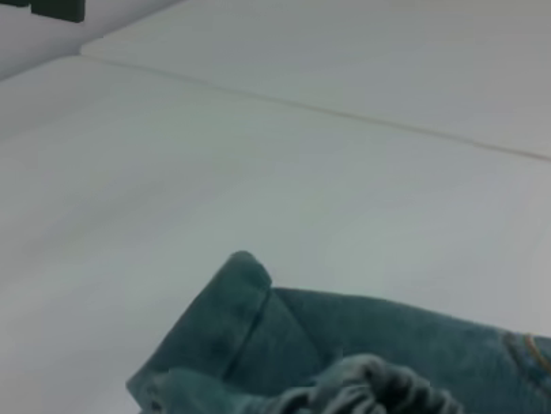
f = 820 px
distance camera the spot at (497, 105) 58.8 cm
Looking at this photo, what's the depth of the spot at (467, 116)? 58.1 cm
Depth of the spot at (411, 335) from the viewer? 32.3 cm
